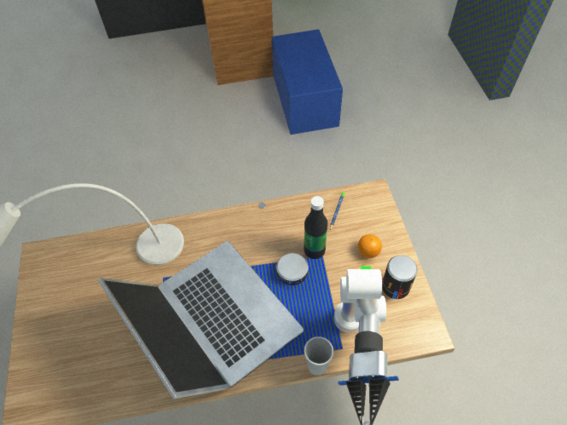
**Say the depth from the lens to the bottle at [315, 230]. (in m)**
Relative to the camera, the bottle at [315, 230] sits at a depth of 1.28 meters.

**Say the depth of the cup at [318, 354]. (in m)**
Relative to the camera, the cup at [318, 354] sits at a depth of 1.22 meters.

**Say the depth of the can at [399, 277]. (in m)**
Relative to the camera, the can at [399, 277] sits at a depth of 1.24 meters.

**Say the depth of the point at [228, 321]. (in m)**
Relative to the camera, the point at [228, 321] sits at a depth of 1.28 meters.

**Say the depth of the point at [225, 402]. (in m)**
Relative to the camera, the point at [225, 402] sits at a depth of 1.77 meters.

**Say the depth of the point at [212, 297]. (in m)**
Relative to the camera, the point at [212, 297] sits at a depth of 1.32 meters.

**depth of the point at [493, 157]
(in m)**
Relative to the camera, the point at [493, 157] sits at a depth of 2.38 meters.

